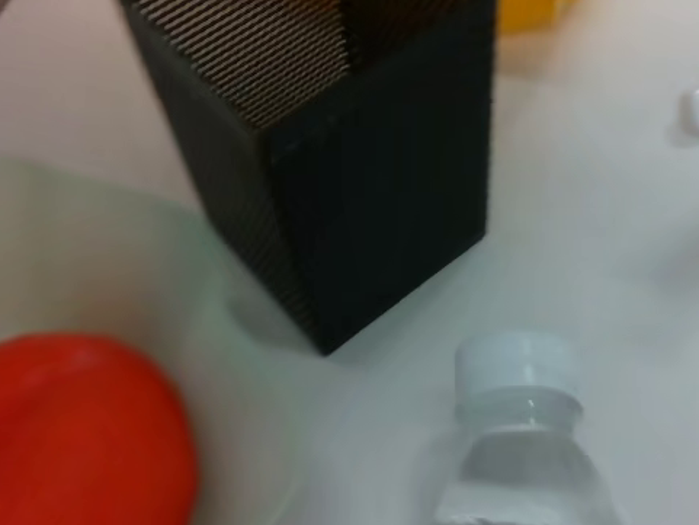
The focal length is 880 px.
Seen from the camera, the surface at 696,87 lies at a depth of 32.3 cm.
Seen from the camera, the surface at 189,311 lies at a depth of 24.5 cm.
Seen from the camera, the surface at 218,426 lies at a depth of 24.0 cm.
Seen from the camera, the surface at 509,479 lies at a depth of 23.0 cm.
Seen from the camera, the surface at 13,266 lies at a depth of 27.2 cm.
Seen from the camera, the surface at 186,519 lies at a depth of 22.7 cm.
